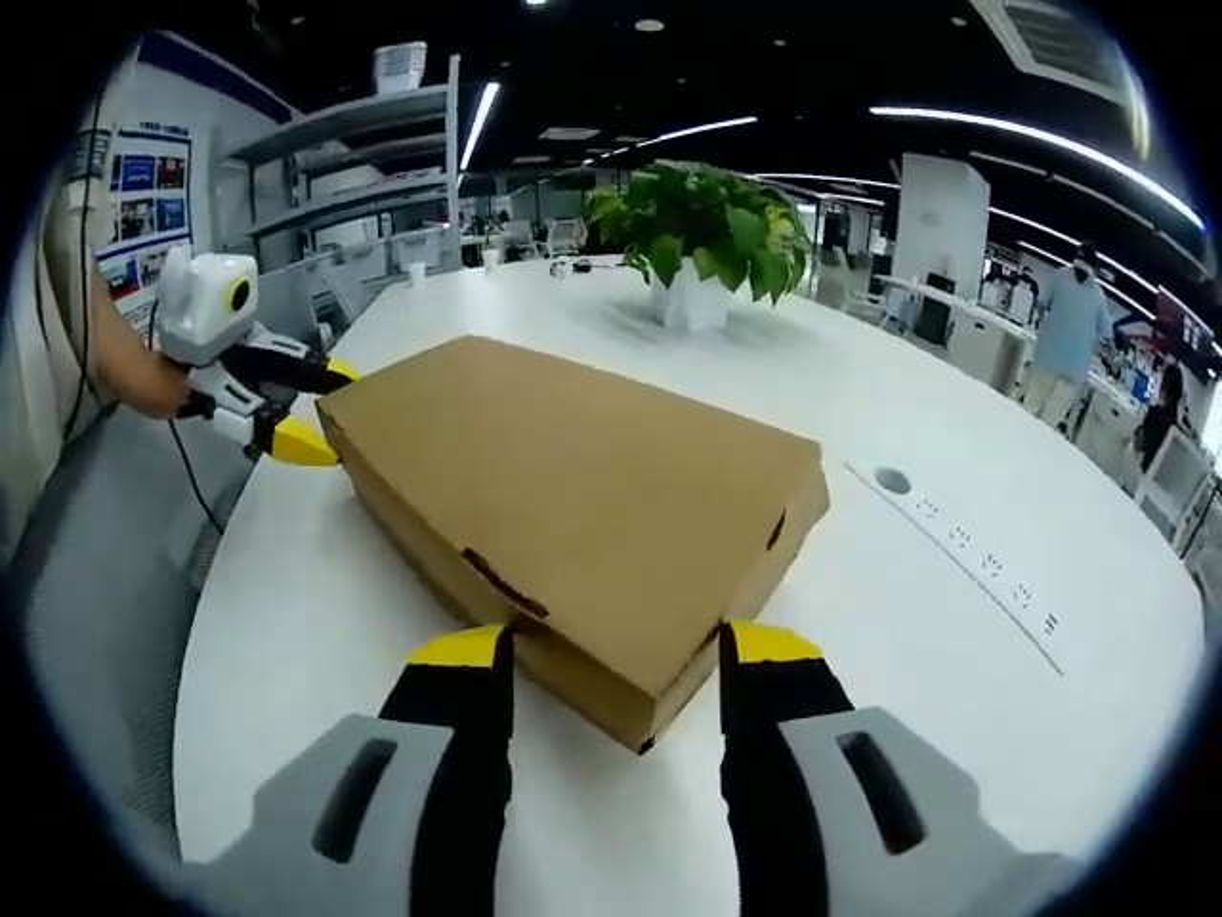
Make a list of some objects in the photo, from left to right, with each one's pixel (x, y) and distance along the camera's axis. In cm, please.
white office chair: [346, 281], 101.1 cm
gray metal shelf: [350, 159], 220.8 cm
white office chair: [518, 232], 529.3 cm
white office chair: [566, 237], 492.1 cm
green potted plant: [697, 234], 52.0 cm
white office chair: [900, 304], 330.0 cm

